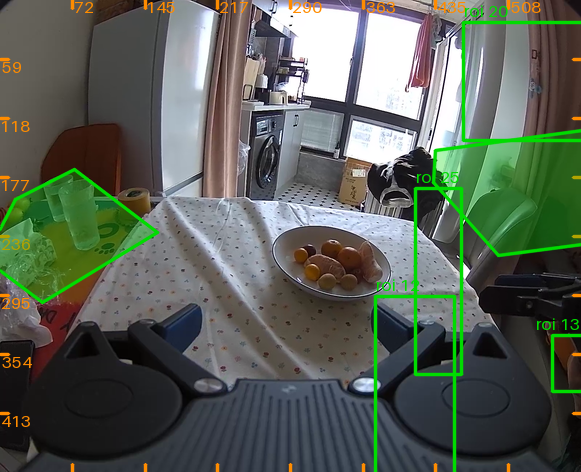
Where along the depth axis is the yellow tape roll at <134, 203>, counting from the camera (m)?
0.54

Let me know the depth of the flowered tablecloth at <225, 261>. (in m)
0.47

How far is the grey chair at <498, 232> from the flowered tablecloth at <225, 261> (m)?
1.09

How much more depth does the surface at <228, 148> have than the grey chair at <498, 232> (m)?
0.50

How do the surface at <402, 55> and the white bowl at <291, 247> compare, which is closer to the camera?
white bowl at <291, 247>

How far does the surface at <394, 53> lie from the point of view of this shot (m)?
2.13

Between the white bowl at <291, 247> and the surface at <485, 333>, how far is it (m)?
0.43

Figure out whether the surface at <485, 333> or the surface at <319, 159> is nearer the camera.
surface at <485, 333>

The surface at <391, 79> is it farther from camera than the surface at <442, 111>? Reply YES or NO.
YES

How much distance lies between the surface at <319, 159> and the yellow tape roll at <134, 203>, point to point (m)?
2.61

